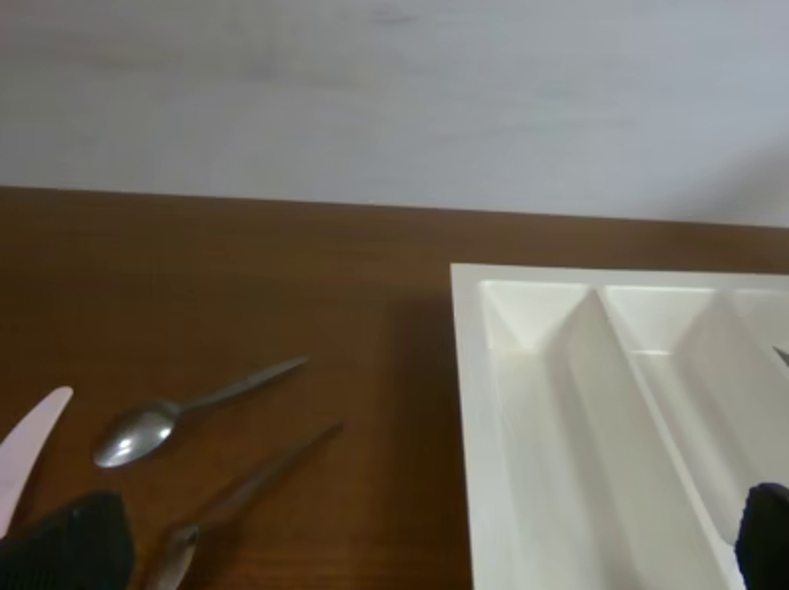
Input: Quick one: tapping the white plastic knife @ (8, 470) to move it nearer the metal spoon @ (141, 430). left or right side, as seen in the image?
Output: left
Input: Would a robot be mistaken if it reported that the white plastic knife @ (8, 470) appears left of the metal spoon @ (141, 430) in the camera image?
Output: no
